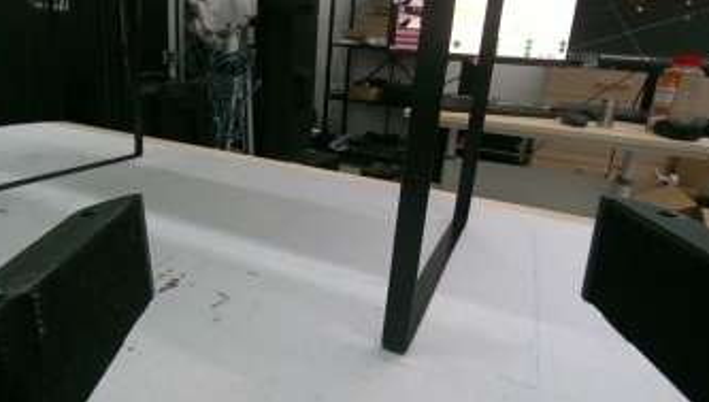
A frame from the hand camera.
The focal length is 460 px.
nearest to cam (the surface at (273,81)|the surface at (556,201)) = The surface at (556,201)
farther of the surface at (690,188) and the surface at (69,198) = The surface at (690,188)
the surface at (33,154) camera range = 47 cm
